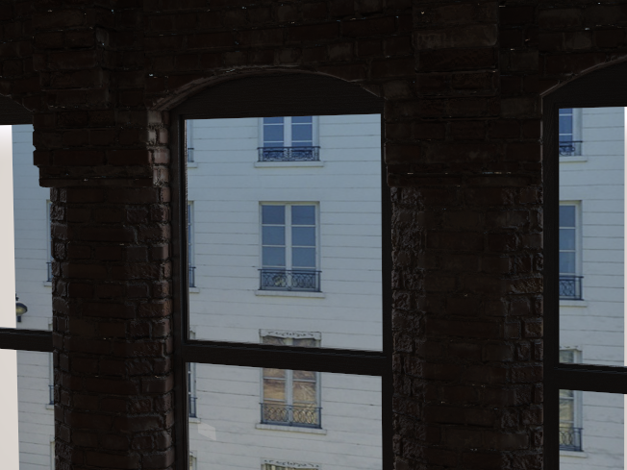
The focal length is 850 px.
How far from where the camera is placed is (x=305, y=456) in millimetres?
3445

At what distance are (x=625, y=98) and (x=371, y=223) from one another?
1.01 m

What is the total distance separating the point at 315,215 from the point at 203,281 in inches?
22.1

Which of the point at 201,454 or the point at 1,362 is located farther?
the point at 1,362

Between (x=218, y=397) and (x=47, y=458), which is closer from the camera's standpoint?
(x=218, y=397)

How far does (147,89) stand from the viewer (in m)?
3.27

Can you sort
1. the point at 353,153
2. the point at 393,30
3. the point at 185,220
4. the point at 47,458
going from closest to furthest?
1. the point at 393,30
2. the point at 353,153
3. the point at 185,220
4. the point at 47,458

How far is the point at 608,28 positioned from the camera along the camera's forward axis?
2.80 m

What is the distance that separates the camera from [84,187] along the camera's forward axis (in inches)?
135

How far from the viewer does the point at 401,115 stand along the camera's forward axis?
9.87 feet

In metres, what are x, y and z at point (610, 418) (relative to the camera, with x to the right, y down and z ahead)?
(1.05, 0.65, 3.11)

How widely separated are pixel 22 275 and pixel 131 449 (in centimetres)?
94

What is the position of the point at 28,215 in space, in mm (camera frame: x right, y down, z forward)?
(-1272, -85, 3742)

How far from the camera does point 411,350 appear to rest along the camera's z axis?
3.14 m

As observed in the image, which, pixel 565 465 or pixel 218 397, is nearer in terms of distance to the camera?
pixel 565 465

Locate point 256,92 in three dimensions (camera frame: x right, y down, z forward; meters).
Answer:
(-0.23, -0.57, 3.36)

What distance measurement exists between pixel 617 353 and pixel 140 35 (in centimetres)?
212

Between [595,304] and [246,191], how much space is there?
1383 mm

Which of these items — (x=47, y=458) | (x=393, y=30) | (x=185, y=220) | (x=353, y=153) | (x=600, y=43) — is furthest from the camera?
(x=47, y=458)

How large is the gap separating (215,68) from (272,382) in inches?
49.8

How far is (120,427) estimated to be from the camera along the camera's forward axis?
11.4ft

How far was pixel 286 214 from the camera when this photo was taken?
11.2ft

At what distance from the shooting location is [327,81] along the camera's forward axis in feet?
10.7
